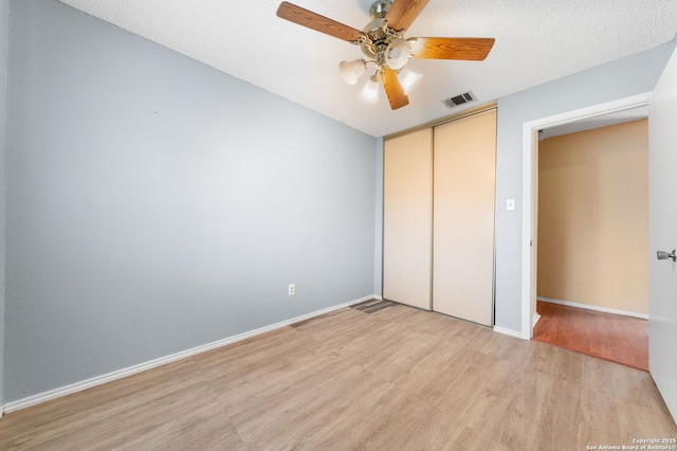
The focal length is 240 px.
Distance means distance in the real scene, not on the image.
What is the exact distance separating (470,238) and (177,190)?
2965mm

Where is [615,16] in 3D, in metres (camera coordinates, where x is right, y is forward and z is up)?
(1.77, 1.56, 1.34)

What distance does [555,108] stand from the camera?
2.23 m

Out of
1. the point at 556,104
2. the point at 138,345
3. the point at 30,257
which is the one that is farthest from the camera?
the point at 556,104

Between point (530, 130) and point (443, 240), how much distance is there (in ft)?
4.60

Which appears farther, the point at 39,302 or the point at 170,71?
the point at 170,71

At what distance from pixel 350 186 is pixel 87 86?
2574 mm

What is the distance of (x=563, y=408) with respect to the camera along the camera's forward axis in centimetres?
146

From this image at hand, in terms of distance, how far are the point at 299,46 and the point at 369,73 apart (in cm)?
65

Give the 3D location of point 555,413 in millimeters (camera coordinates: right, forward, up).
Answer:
(1263, 1415, -1091)

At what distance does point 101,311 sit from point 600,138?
5526 millimetres

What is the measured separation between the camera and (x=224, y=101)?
7.29ft

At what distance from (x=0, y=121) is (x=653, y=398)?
164 inches

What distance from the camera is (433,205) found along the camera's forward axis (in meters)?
3.11

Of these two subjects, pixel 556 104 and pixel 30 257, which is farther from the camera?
pixel 556 104

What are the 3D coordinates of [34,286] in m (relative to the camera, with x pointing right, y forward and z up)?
(-1.81, 1.45, -0.36)

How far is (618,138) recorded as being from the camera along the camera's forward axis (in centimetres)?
306

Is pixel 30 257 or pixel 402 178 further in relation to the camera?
pixel 402 178

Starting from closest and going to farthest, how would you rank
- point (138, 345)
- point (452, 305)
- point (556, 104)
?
point (138, 345), point (556, 104), point (452, 305)

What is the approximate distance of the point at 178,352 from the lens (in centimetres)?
196

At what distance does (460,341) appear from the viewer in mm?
2305

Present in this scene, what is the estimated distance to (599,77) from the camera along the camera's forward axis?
6.66ft

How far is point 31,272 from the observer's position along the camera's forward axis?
1442 mm
